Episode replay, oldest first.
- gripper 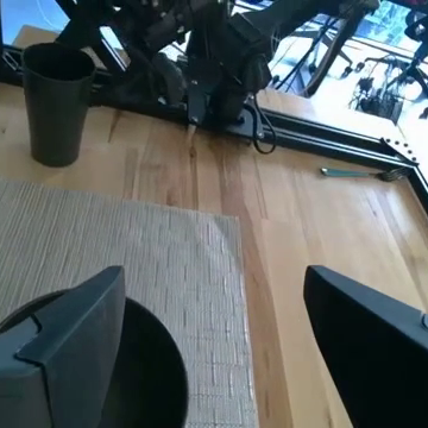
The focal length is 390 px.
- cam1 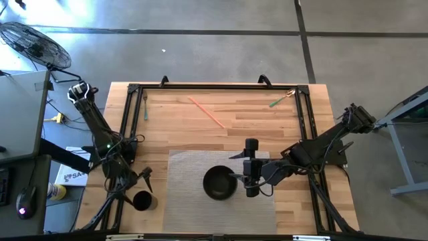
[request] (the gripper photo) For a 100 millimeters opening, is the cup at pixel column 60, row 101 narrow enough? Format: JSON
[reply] {"result": true}
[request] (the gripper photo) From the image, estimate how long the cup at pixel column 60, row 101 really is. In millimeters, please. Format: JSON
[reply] {"result_mm": 146}
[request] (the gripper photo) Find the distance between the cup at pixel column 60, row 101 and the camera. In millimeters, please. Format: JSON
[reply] {"result_mm": 428}
